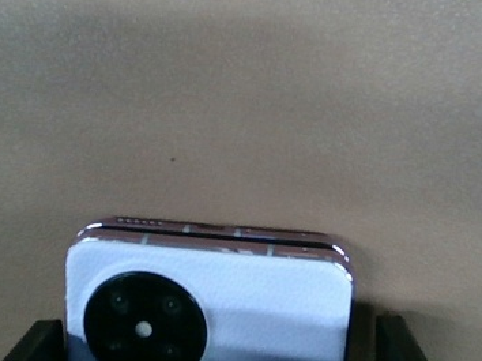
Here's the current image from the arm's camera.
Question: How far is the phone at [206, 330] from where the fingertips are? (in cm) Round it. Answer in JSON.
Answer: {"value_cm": 4}

